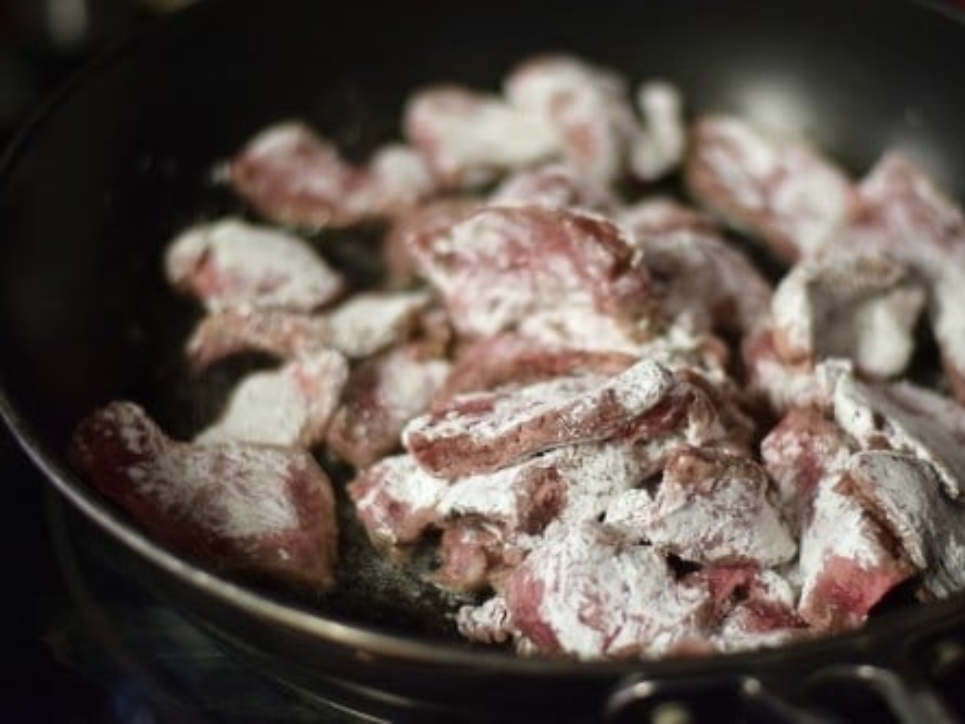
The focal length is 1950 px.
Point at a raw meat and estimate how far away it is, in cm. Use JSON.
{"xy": [216, 496], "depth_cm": 42.7}
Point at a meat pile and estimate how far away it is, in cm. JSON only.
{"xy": [605, 377], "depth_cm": 44.0}
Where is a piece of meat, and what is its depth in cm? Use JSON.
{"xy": [531, 418], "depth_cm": 41.1}
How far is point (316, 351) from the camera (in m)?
0.465
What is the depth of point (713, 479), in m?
0.407
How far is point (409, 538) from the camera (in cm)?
42.6
